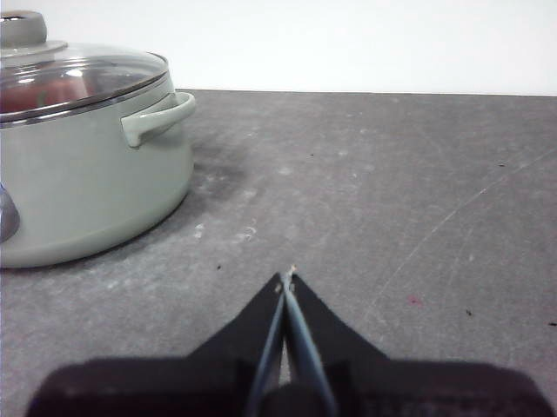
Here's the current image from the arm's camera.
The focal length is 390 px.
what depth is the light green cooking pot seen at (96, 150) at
Roughly 11.8 inches.
